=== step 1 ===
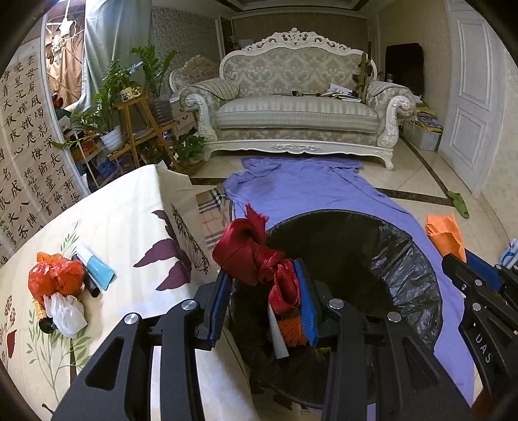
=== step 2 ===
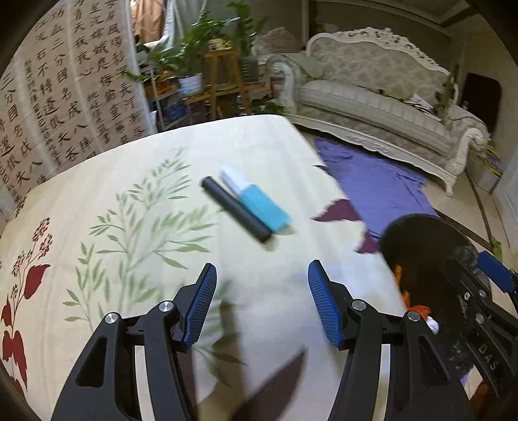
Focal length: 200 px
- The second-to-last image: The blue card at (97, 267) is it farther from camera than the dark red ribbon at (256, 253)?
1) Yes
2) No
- 1)
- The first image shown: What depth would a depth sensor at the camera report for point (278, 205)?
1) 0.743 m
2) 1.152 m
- 2)
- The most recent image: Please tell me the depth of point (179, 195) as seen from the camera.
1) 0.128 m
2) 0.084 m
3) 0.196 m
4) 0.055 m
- 3)
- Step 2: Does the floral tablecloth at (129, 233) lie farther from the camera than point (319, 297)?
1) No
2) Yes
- 2)
